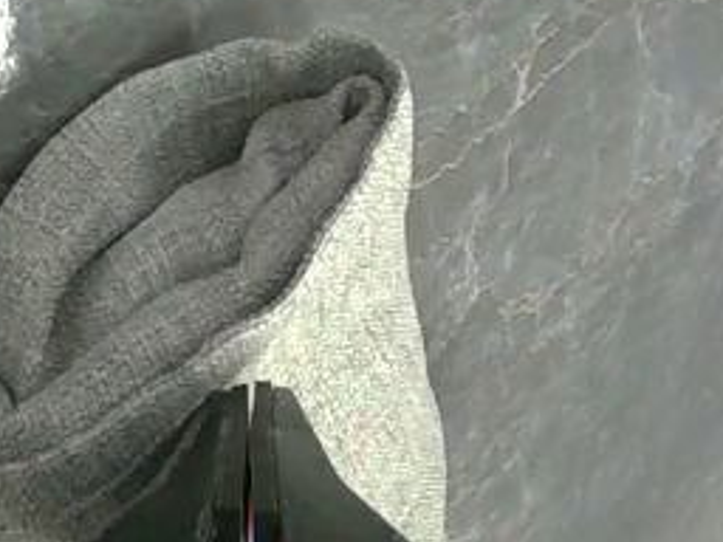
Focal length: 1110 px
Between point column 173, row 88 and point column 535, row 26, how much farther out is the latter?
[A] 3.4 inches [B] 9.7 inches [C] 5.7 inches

[A]

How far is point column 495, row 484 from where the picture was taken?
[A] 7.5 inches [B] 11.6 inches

[B]

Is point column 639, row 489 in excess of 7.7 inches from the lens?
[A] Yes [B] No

[A]

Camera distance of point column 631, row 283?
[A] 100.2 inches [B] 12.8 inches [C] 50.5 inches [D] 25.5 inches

[B]

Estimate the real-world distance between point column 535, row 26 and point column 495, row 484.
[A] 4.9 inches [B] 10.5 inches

[A]

